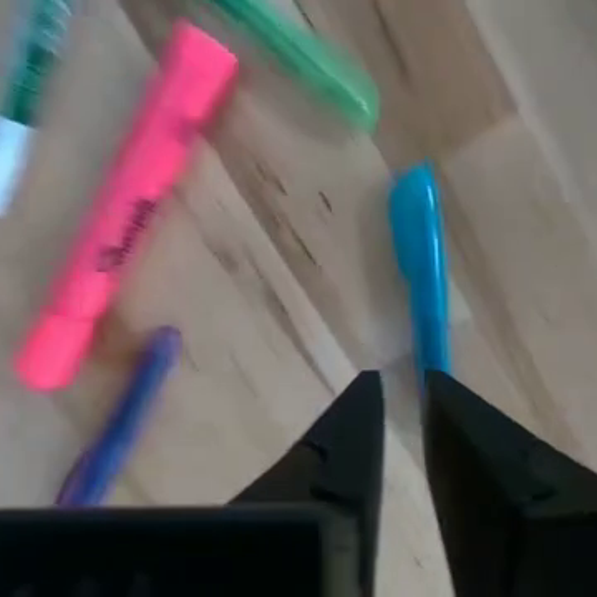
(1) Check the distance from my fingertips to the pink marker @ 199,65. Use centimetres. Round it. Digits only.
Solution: 11
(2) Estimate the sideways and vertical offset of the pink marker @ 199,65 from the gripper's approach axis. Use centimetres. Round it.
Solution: 5 to the left, 6 up
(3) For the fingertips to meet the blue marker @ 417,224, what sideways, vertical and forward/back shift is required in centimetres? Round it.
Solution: 1 to the right, 2 up, 7 forward
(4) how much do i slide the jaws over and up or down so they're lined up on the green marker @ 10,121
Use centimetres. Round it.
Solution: 11 to the left, 5 up
